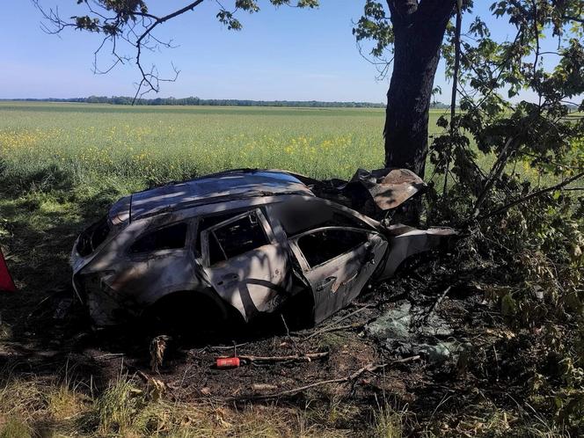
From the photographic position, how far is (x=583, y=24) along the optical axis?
315 inches

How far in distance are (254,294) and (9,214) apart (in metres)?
7.68

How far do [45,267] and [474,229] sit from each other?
6433mm

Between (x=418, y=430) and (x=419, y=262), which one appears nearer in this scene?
(x=418, y=430)

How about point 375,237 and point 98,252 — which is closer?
point 98,252

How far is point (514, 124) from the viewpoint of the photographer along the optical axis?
6.45 m

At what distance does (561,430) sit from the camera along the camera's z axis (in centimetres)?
301

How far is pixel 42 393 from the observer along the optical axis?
3.63 metres

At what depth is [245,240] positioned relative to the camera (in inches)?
185

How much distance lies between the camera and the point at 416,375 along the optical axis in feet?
13.8

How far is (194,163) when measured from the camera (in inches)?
512

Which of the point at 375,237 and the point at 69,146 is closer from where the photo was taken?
the point at 375,237

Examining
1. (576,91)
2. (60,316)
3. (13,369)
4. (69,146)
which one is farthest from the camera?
(69,146)

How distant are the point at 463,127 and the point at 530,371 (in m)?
4.11

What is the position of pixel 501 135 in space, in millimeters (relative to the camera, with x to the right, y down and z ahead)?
(3110, -1245, 6648)

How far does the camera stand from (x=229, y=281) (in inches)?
167

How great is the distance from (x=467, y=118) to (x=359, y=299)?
3.35m

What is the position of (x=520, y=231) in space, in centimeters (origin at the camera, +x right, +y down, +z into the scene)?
(327, 18, 643)

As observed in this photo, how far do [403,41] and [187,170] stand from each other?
291 inches

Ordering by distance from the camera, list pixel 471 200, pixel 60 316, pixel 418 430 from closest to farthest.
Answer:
pixel 418 430
pixel 60 316
pixel 471 200

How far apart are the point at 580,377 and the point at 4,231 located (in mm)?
8589

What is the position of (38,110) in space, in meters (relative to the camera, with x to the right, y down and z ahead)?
(-30.65, -13.12, 54.16)

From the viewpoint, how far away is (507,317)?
392 cm
